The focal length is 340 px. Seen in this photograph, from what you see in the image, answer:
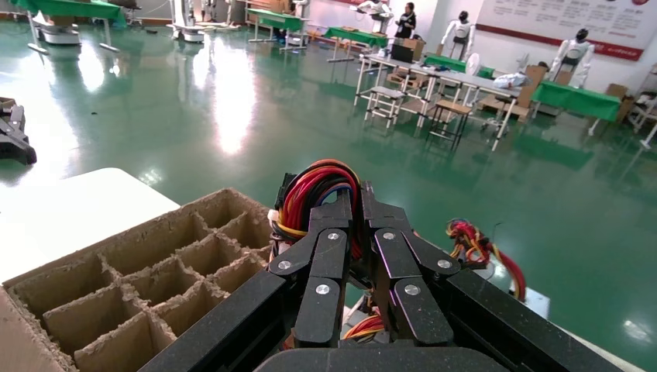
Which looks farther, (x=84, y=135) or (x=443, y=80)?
(x=443, y=80)

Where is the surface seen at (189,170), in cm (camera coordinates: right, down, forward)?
(-118.7, -16.1, 281.8)

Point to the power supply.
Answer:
[370, 306]

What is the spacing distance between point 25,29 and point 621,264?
846.5 centimetres

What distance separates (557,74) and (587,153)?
164.7 centimetres

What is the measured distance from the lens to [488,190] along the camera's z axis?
3590 millimetres

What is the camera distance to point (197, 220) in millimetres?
671

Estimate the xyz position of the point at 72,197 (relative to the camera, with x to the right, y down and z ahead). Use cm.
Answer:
(-80.2, 2.4, 103.6)

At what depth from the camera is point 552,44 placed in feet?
21.798

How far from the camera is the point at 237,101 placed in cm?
442.0

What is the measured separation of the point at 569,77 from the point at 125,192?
7.233 m

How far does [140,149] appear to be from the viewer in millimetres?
2939

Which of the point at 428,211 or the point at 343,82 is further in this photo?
the point at 343,82

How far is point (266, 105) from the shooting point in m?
4.511

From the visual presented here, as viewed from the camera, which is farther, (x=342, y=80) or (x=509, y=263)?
(x=342, y=80)

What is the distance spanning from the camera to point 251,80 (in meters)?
5.351

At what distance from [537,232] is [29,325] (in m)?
3.452

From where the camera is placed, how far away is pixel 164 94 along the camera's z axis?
4.169 metres
